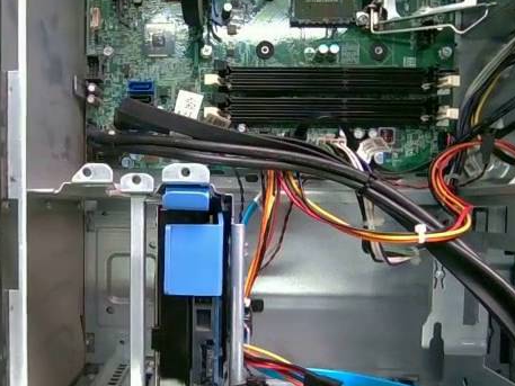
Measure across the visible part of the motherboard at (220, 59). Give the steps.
Real size: about 24.3 cm
Edges: (87, 58), (455, 62)
Apparent size = sqrt((455 - 87)^2 + (62 - 58)^2) = 368 px
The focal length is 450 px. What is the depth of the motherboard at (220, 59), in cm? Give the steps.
Depth = focal length * real size / apparent size = 450 * 24.3 / 368 = 29.7 cm
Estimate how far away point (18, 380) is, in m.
0.157
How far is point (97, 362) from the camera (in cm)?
32.2
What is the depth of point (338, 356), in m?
0.320
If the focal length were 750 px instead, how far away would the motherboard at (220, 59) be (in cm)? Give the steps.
Depth = focal length * real size / apparent size = 750 * 24.3 / 368 = 49.5 cm
